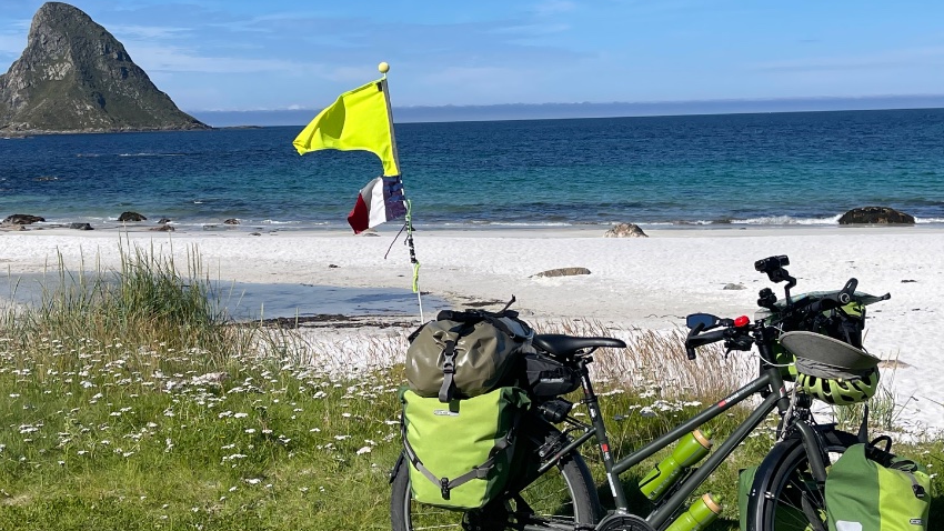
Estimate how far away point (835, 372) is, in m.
4.082
